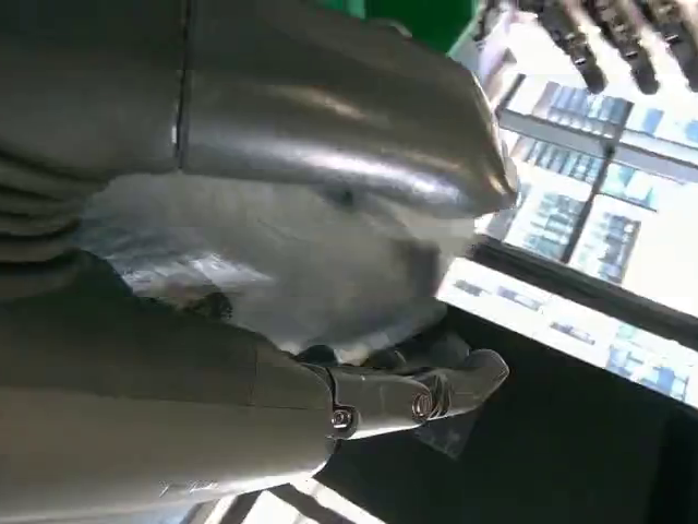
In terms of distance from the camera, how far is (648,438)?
27.6 cm

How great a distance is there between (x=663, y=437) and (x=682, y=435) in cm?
1.2

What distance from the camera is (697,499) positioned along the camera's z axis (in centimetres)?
25.6

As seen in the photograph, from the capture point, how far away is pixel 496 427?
0.972 ft

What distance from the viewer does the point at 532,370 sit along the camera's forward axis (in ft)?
1.021

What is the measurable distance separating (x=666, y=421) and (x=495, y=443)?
0.357 feet

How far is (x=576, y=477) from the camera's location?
27.4cm

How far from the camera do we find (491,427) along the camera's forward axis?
0.974ft

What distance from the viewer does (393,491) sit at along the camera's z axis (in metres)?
0.290

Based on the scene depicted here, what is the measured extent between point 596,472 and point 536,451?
3.6 cm

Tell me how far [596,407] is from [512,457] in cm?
6.5

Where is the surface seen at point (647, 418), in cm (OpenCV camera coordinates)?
(19.0, 10.0, 28.2)

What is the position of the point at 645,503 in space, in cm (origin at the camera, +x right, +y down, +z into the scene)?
(17.4, 14.2, 25.9)

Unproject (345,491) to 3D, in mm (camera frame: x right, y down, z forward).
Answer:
(-2, 146, 298)

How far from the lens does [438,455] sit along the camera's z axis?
29.4 centimetres

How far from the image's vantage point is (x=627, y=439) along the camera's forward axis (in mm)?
279
